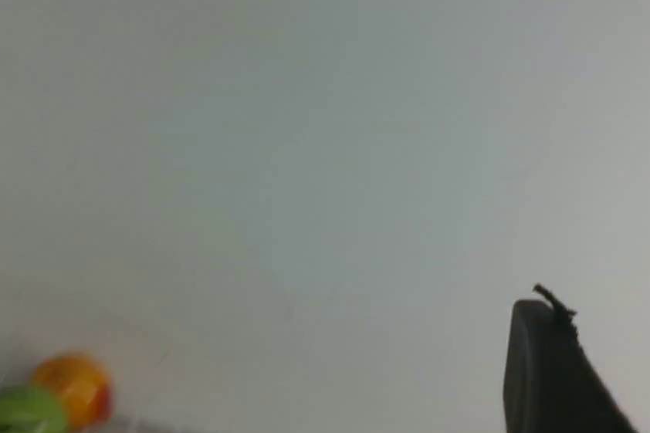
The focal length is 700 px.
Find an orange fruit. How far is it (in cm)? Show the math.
Location: (72, 388)
Opposite edges: (61, 402), (103, 366)
Span in the image = √((103 - 61)² + (402 - 366)²) = 55 px
Real span ≈ 4.2 cm
Depth = focal length · real span / span in the image = 700 · 4.2 / 55 = 53.5 cm
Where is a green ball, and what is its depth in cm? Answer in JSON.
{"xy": [18, 415], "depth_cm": 48.7}
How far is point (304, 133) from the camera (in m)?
0.502
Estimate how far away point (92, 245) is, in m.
0.519
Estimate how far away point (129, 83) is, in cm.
48.0
